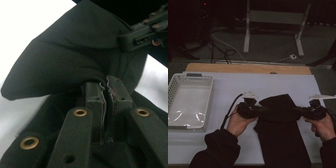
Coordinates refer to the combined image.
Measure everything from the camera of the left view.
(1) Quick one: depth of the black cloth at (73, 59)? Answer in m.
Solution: 0.155 m
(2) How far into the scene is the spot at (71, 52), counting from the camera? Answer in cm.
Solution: 15.9 cm
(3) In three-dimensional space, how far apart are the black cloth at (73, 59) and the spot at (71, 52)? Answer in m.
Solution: 0.009 m
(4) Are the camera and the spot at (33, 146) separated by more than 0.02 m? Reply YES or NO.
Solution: YES
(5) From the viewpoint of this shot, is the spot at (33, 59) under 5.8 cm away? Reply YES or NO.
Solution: NO
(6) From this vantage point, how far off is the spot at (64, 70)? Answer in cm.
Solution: 14.4 cm
